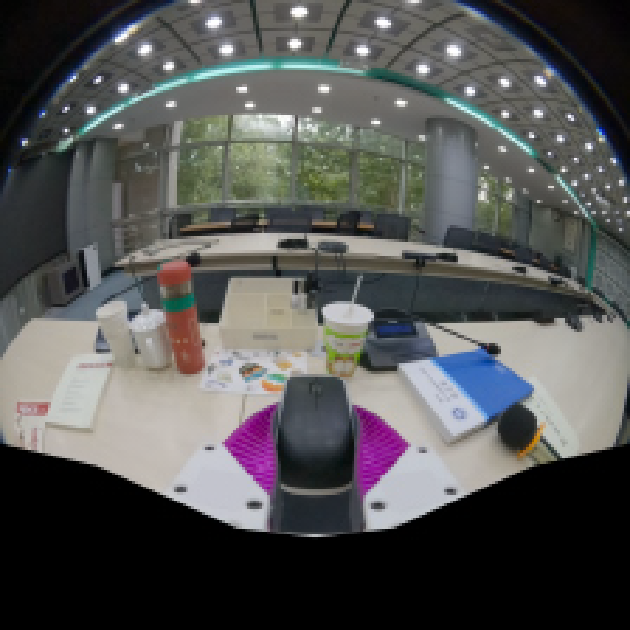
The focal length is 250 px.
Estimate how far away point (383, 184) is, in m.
4.961
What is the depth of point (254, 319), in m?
0.562
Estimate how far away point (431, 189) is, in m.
3.470
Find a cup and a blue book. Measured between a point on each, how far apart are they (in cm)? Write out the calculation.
Cup: at (347, 324), depth ≈ 41.0 cm
Blue book: at (465, 392), depth ≈ 39.4 cm
Gap across the image ≈ 27.2 cm
Depth gap = 41.0 − 39.4 = 1.6 cm
Distance = √(gap across the image² + depth gap²) = √(27.2² + 1.6²) = 27.2 cm
